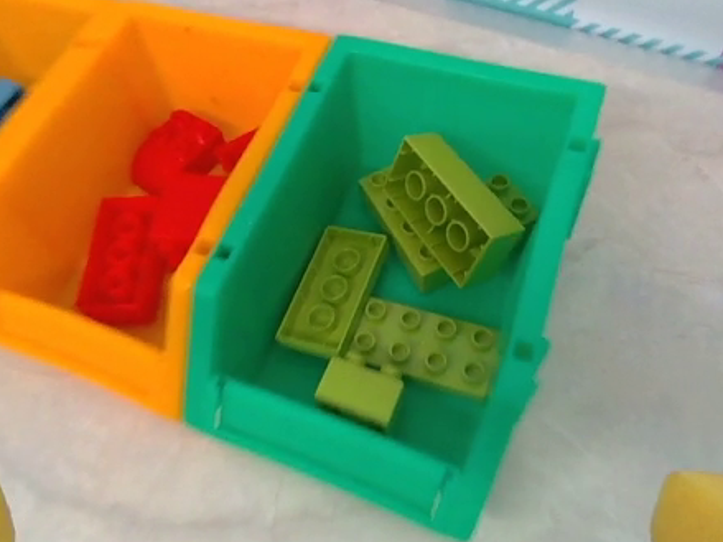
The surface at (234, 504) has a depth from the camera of 273 mm.
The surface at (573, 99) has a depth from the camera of 265 mm.
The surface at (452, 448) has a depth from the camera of 274 mm.
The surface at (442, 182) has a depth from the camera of 281 mm.
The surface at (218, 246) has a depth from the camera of 243 mm.
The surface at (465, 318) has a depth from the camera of 301 mm.
